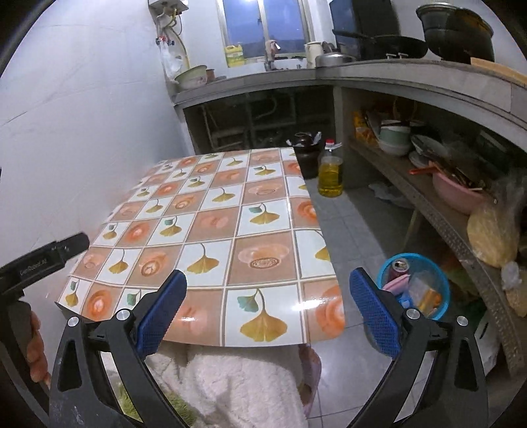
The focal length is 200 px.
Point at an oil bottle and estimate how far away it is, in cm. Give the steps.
Position in the image: (332, 159)
Edge pixels: (318, 168), (342, 168)
Apparent span = 342 - 318 = 24 px
Physical span: about 13.9 cm
Depth = focal length * physical span / apparent span = 200 * 13.9 / 24 = 115.8 cm
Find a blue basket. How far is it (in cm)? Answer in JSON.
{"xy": [418, 262], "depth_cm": 50.0}
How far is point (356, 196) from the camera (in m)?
1.142
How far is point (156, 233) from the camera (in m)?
0.365
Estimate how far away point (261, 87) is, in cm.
103.4
